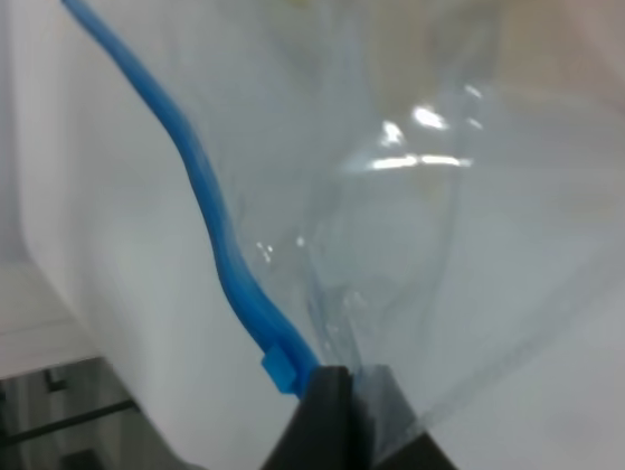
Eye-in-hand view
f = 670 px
Q: Depth estimate for the spot at pixel <590, 433>, please.
A) 0.144 m
B) 0.455 m
C) 0.311 m
D) 0.212 m
A: D) 0.212 m
Q: Depth estimate for the spot at pixel <366, 436>, please.
A) 0.093 m
B) 0.027 m
C) 0.050 m
D) 0.173 m
A: A) 0.093 m
Q: Depth estimate for the spot at pixel <13, 207>, please.
A) 0.665 m
B) 0.277 m
C) 0.429 m
D) 0.179 m
A: A) 0.665 m
Q: Depth estimate for the spot at pixel <539, 208>, please.
A) 0.218 m
B) 0.836 m
C) 0.427 m
A: A) 0.218 m
Q: Depth estimate for the spot at pixel <510, 2>, please.
A) 0.113 m
B) 0.211 m
A: B) 0.211 m
